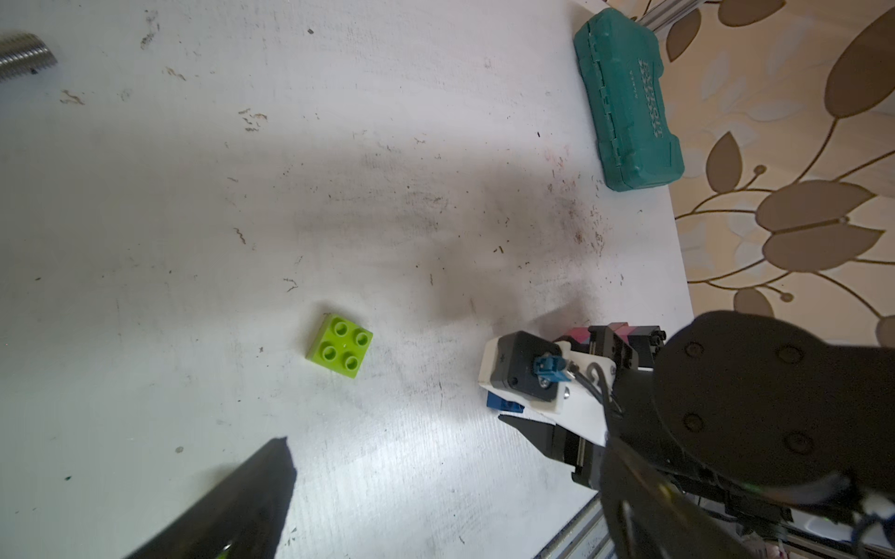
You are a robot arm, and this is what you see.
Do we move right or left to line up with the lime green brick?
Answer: Left, I think.
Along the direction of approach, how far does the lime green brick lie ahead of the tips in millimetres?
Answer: Roughly 107 millimetres ahead of the tips.
